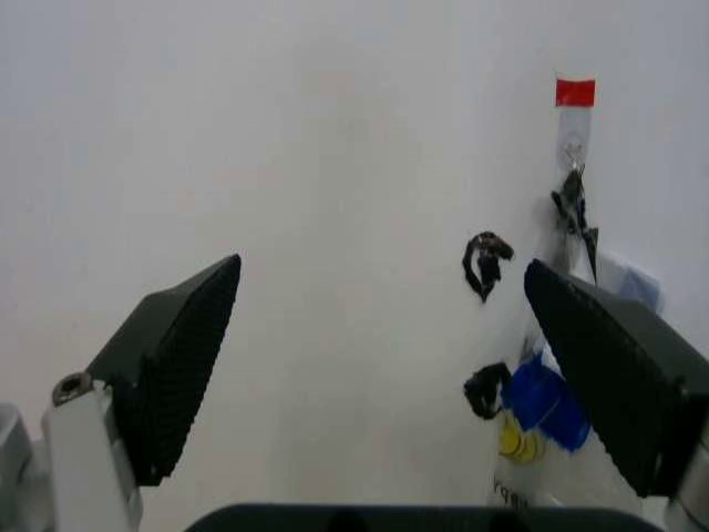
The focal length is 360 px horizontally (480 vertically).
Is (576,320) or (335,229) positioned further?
(335,229)

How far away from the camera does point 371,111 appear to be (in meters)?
0.437

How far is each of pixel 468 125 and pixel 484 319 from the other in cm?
18.8

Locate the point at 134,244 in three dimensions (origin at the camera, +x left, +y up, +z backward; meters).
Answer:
(0.264, 0.024, -0.436)

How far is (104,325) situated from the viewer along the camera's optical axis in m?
0.444

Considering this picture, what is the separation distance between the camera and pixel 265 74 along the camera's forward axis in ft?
1.392

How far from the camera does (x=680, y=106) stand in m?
0.460

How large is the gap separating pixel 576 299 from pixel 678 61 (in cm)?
54.0

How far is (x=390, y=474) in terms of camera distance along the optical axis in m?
0.489

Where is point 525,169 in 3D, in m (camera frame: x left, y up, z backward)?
(-0.220, 0.096, -0.456)

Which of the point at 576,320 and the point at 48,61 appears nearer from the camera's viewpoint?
the point at 576,320

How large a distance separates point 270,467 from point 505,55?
0.493 meters

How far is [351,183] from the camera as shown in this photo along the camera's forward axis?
17.51 inches

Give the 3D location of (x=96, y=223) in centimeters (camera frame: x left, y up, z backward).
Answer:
(30.7, 4.2, -43.0)

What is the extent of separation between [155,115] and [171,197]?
7.3 cm

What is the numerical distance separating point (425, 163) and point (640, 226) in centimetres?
29.7

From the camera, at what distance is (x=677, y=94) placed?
0.458 meters

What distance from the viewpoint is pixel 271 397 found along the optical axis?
46.7 centimetres

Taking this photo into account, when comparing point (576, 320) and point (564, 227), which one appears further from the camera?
point (564, 227)

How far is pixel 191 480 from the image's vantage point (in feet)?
1.549

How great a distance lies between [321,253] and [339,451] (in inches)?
7.89
